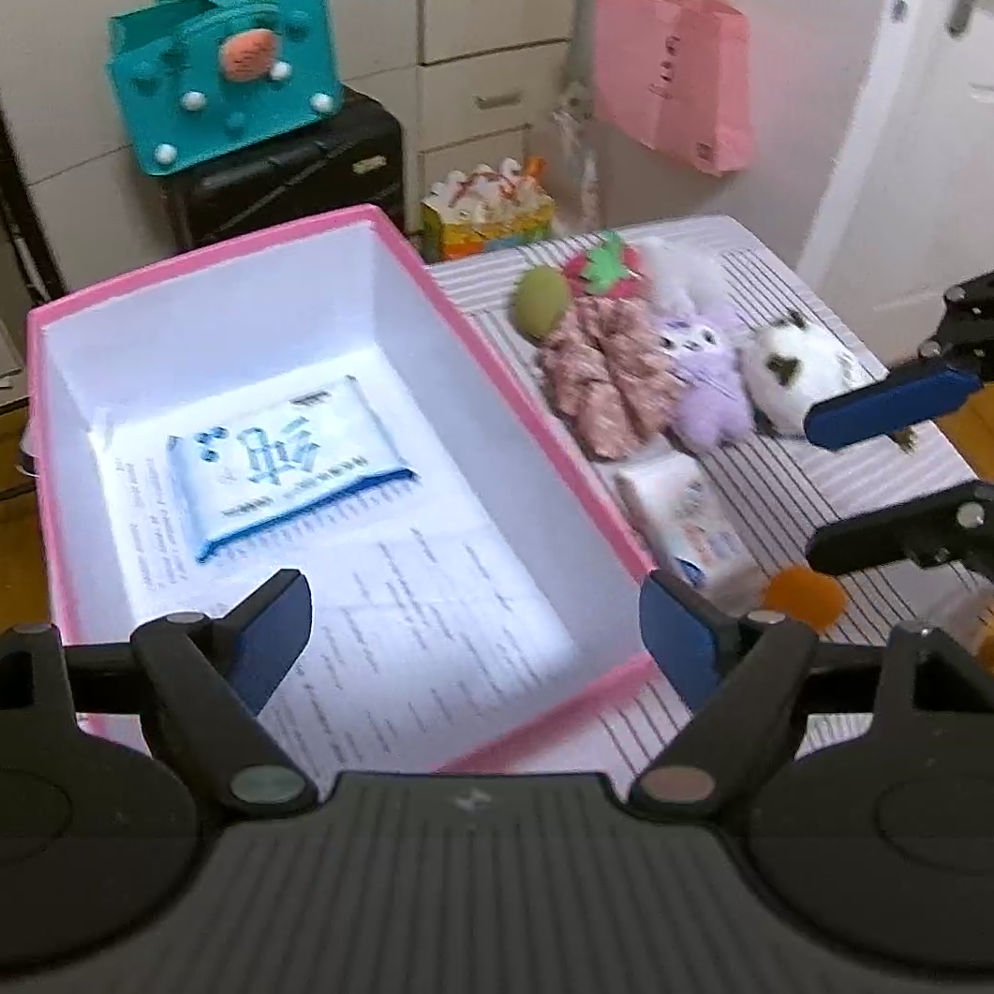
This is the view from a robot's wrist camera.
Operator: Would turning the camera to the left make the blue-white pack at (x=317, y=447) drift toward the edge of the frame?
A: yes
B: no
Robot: B: no
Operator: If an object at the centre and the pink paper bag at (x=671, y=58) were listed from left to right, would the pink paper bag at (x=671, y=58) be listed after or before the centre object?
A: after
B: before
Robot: A: after
